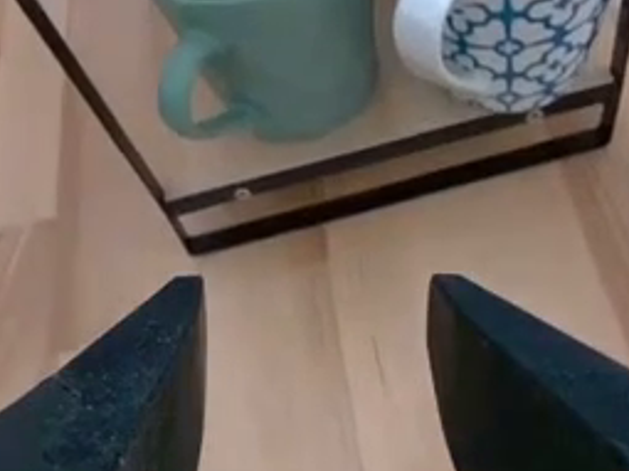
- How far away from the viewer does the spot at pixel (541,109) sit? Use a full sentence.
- Relative to the camera, the spot at pixel (541,109) sits at a depth of 33.8 centimeters.
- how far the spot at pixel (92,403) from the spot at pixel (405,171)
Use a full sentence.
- Measured in 3D, the distance from the spot at pixel (92,403) to the spot at pixel (405,171) is 30.9 centimeters.
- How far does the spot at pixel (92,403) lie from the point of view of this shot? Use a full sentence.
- From where the picture was taken, the spot at pixel (92,403) is about 6.9 centimeters away.
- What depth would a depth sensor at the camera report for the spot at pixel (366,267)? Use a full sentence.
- From where the picture was taken, the spot at pixel (366,267) is about 36.7 centimeters away.
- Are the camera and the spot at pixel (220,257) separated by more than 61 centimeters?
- No.
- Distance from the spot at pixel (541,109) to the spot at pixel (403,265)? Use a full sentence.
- The spot at pixel (403,265) and the spot at pixel (541,109) sit about 9.0 centimeters from each other.
